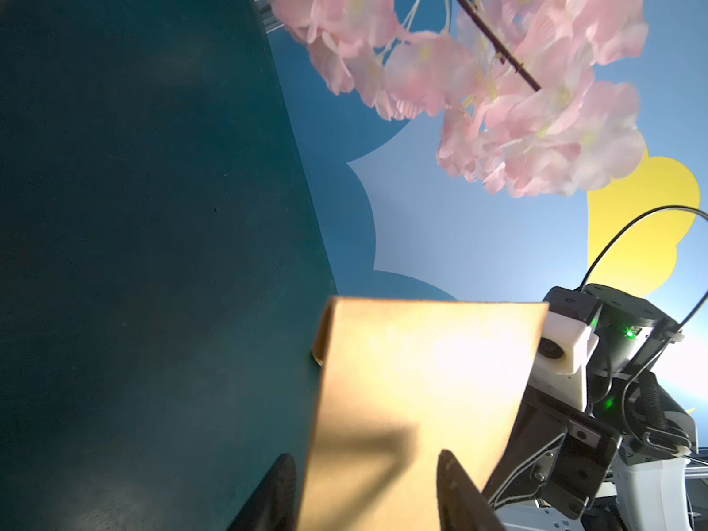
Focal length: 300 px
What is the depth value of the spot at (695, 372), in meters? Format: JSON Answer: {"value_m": 0.554}
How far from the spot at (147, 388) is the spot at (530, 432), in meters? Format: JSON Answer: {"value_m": 0.264}
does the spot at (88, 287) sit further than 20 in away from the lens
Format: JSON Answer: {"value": false}
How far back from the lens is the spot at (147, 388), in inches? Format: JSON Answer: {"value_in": 8.1}
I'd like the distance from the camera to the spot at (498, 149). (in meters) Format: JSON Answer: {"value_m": 0.151}
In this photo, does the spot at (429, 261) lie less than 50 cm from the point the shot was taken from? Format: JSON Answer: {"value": false}
